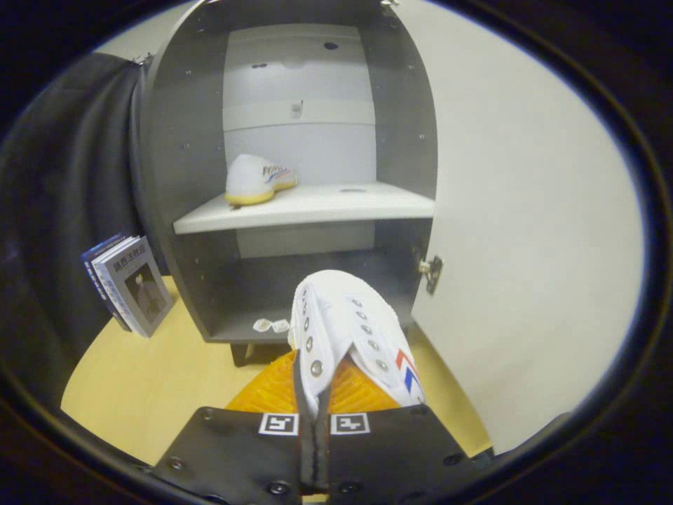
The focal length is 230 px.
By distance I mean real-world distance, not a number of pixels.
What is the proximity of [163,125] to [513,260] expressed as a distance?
0.408m

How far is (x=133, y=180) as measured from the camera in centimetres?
55.6

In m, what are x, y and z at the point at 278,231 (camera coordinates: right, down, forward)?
(-0.140, -0.059, 0.545)

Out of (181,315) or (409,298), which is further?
(181,315)

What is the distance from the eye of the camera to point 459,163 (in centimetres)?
21.4

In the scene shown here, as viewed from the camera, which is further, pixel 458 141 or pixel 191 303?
pixel 191 303

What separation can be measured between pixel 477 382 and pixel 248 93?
2.337 feet

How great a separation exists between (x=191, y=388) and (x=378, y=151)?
0.702m

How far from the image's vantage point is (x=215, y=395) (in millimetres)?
294

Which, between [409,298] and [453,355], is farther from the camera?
[409,298]

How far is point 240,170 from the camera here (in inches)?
10.25

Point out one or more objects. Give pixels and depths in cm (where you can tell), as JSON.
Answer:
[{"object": "pale wooden floor", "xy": [154, 379], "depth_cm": 28.9}, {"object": "white canvas shoe", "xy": [350, 337]}, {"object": "smooth white shelf", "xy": [308, 207], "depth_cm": 25.8}]

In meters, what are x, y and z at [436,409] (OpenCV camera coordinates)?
(0.181, 0.301, 0.275)

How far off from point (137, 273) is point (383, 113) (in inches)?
27.23

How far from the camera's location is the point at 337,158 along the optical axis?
19.15 inches

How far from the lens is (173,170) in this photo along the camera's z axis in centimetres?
22.0

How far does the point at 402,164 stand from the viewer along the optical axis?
38.3cm

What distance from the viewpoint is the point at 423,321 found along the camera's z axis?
318mm
